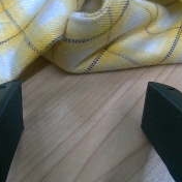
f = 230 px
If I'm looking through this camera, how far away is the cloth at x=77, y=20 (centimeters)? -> 9.5 cm
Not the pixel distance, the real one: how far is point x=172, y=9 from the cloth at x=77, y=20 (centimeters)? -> 6.7 cm
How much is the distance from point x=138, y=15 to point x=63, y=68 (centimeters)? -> 4.6 cm
